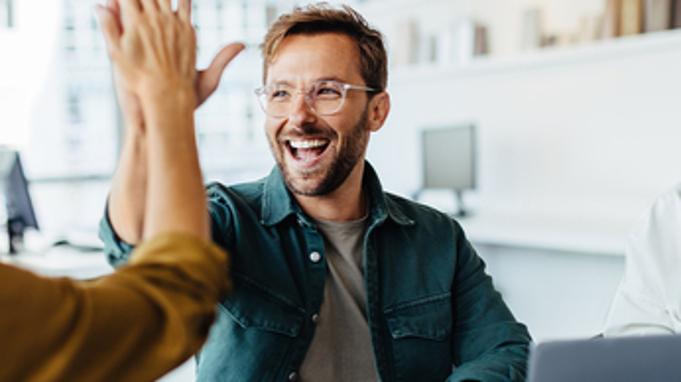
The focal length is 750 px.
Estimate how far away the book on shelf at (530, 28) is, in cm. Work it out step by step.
Opposite edges: (530, 8), (530, 49)
Physical span: about 20.7 cm
Span in pixels = 49 - 8 = 41 px
Depth = focal length * physical span / span in pixels = 750 * 20.7 / 41 = 378.7 cm
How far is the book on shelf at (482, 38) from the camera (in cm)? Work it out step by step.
Opposite edges: (480, 24), (480, 56)
Physical span: about 17.5 cm
Span in pixels = 56 - 24 = 32 px
Depth = focal length * physical span / span in pixels = 750 * 17.5 / 32 = 410.2 cm
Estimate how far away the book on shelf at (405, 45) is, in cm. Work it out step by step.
Opposite edges: (405, 19), (407, 65)
Physical span: about 27.4 cm
Span in pixels = sqrt((407 - 405)^2 + (65 - 19)^2) = 46 px
Depth = focal length * physical span / span in pixels = 750 * 27.4 / 46 = 446.7 cm
